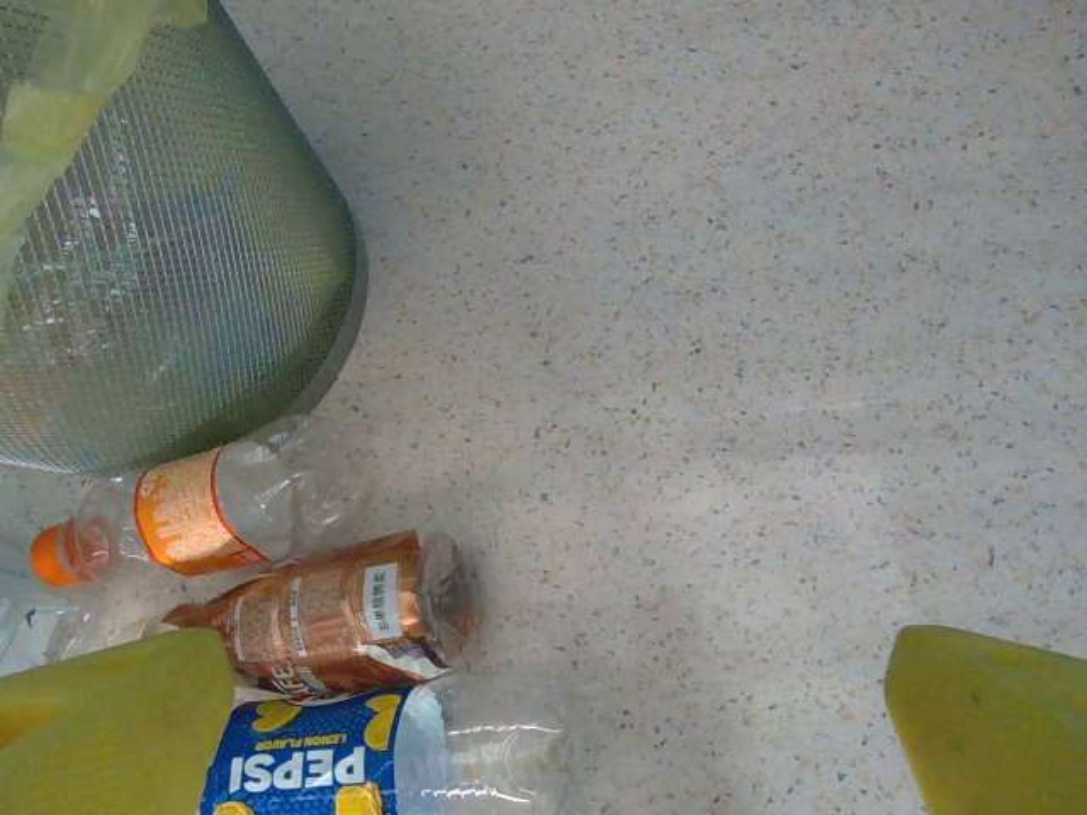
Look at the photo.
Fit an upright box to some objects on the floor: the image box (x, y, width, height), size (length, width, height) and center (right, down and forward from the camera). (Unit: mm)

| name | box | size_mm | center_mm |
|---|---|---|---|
| clear plastic bottle | [31, 416, 332, 170] | [149, 59, 60] | [-160, 57, 308] |

